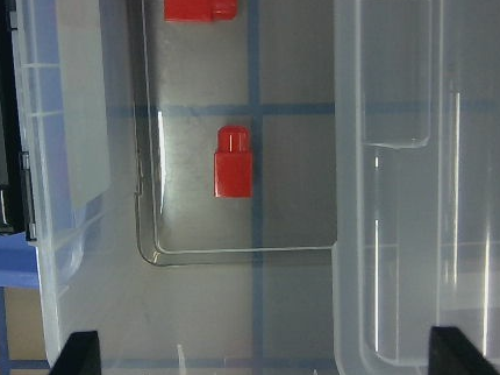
Prompt: Robot, is the blocks under 0.1 metres from your finger tips? Yes or no?
Response: No.

